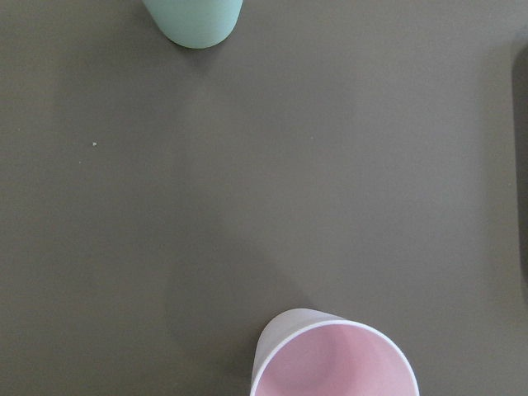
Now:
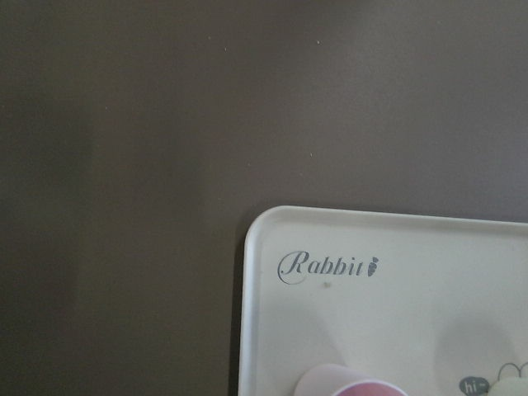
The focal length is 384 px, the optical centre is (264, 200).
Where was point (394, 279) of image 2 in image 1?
out of view
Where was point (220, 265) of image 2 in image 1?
[500, 85]
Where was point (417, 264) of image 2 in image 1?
out of view
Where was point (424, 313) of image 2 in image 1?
out of view
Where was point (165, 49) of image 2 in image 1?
out of view
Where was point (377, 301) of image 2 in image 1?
out of view
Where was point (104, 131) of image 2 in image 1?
out of view
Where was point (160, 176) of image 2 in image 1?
out of view
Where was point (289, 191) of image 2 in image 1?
out of view
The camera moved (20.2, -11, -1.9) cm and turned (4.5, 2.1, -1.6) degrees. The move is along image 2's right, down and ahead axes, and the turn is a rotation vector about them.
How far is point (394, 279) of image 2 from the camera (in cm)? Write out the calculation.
Match in image 1: out of view, so can't triangulate
Depth by eye ≈ 33.0 cm
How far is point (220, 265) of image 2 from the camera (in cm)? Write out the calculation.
Match in image 1: (500, 85)
Lens distortion: small
Without the rotation = (500, 85) rotated by (-4.5, -2.1, 1.6) degrees = (479, 125)
Shift in x = 479 - 220 = 259 px
Pixels from centre = 479 - 264 = 215 px
Depth = (focal length * move right - pixels from centre * move ahead) / shift = (384 * 20.2 - 215 * (-1.9)) / 259 = (7756.8 - (-408.5)) / 259 = 8165.3 / 259 = 31.5 cm
